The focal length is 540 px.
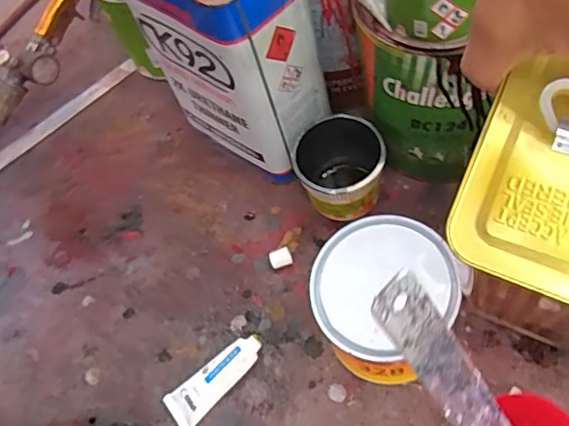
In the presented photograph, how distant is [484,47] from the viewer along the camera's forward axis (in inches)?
8.95

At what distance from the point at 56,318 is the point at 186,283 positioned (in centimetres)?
13.6

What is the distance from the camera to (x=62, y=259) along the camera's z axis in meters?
0.64

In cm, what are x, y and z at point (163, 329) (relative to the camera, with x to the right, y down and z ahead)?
(-11.6, 11.2, 56.8)

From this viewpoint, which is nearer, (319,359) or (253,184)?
(319,359)

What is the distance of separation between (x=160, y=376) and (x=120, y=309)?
3.44 inches

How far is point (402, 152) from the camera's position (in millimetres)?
564

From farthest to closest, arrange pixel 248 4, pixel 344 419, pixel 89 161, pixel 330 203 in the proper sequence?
pixel 89 161
pixel 330 203
pixel 344 419
pixel 248 4

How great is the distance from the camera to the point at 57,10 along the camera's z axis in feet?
2.52

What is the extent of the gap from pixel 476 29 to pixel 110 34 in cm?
74.1

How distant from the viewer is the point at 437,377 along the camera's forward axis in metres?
0.20

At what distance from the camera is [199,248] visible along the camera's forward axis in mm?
605

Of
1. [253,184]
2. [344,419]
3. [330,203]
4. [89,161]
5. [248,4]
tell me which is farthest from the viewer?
[89,161]

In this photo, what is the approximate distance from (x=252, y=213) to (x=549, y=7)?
44.6 cm

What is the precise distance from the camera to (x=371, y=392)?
1.613 feet

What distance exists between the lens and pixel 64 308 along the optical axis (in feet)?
2.00

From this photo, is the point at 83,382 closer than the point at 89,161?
Yes

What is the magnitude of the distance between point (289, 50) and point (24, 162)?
414mm

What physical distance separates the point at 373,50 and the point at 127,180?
36.3cm

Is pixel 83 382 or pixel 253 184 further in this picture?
pixel 253 184

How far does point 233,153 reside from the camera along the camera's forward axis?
0.66m

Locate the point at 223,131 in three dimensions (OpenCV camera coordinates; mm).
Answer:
(-66, -92, 609)

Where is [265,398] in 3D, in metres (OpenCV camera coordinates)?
(-0.014, 0.164, 0.508)
